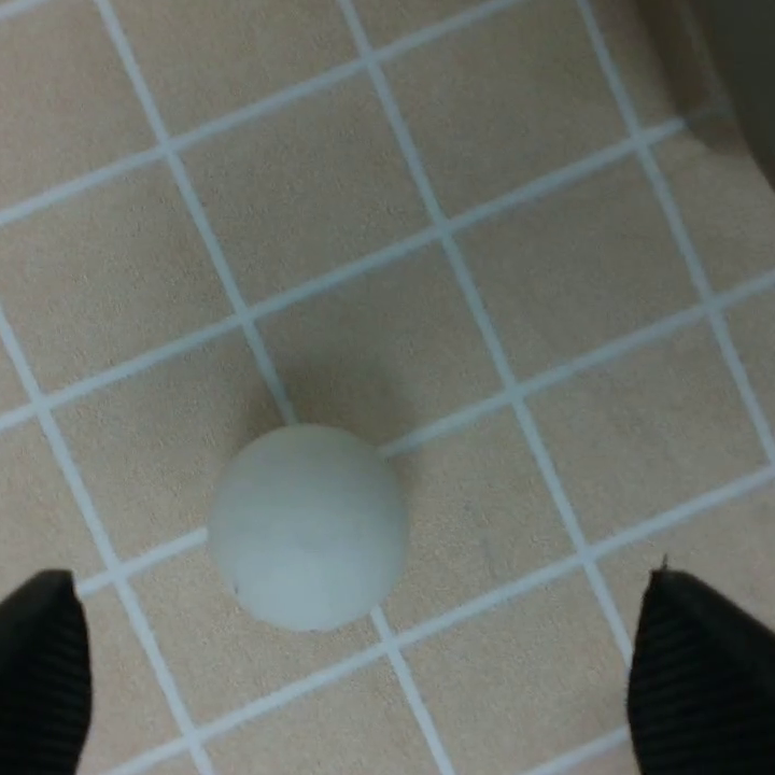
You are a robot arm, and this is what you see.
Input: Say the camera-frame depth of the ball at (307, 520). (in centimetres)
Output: It's 17.6 centimetres away.
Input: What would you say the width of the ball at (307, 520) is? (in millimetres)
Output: That'd be about 38 millimetres.
